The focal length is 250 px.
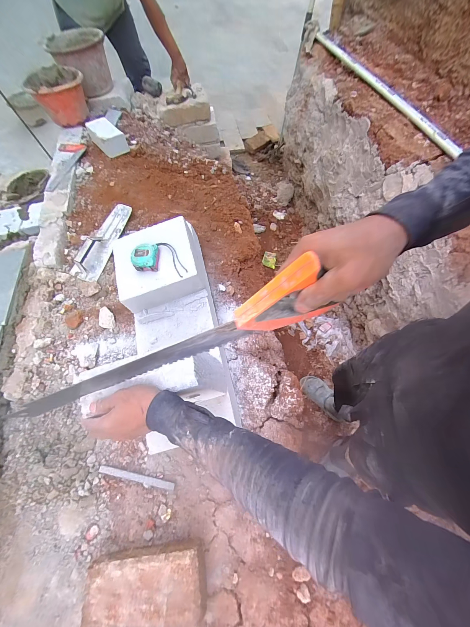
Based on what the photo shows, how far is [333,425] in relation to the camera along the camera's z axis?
1.21 m

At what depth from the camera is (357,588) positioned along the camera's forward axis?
0.586ft

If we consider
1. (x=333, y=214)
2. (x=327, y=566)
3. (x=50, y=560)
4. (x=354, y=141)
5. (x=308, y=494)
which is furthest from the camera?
(x=333, y=214)

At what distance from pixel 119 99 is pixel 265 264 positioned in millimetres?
1186

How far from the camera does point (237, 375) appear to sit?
2.058 ft

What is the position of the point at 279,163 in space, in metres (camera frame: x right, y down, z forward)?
(0.348, -1.172, 1.924)

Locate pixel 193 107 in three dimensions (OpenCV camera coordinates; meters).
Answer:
(-0.229, -1.135, 1.361)

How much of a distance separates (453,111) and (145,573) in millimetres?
1555

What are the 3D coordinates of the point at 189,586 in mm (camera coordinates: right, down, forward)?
(-79, 472, 426)

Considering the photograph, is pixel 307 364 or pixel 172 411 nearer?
pixel 172 411

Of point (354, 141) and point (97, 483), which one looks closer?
point (97, 483)

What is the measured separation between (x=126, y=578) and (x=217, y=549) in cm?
16.7

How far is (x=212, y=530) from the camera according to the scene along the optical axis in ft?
1.67

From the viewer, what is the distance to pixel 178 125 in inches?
56.04

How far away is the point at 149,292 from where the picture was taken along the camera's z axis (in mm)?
589

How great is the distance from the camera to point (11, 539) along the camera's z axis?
0.52 meters

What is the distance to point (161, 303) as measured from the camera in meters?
0.65

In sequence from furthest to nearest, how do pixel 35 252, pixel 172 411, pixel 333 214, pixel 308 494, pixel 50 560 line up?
pixel 333 214, pixel 35 252, pixel 50 560, pixel 172 411, pixel 308 494

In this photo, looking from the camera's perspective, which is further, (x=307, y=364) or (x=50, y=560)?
(x=307, y=364)

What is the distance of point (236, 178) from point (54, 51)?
1.11 metres

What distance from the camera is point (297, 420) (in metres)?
0.58

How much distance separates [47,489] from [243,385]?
0.50 m

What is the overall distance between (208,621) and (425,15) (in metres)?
1.87
